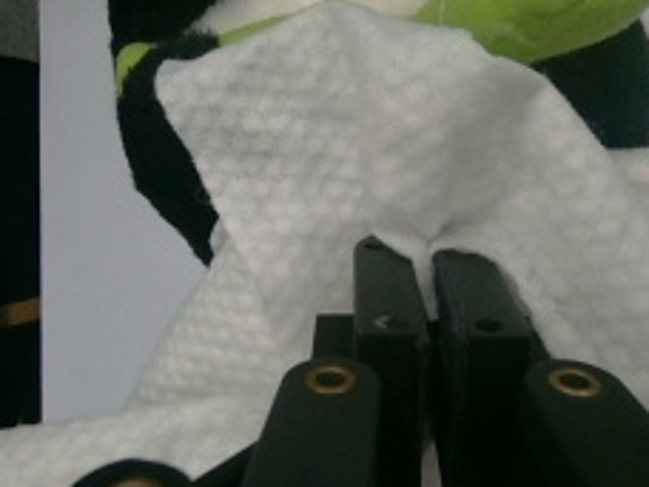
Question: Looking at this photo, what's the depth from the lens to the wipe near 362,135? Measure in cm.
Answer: 10.2cm.

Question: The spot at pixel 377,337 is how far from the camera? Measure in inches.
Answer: 3.0in.

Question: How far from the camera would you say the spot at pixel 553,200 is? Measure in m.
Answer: 0.096m.

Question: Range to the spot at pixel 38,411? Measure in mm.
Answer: 298mm.

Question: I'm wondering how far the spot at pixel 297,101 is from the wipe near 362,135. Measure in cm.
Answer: 1.3cm.

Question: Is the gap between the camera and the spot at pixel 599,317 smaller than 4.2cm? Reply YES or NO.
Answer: NO.

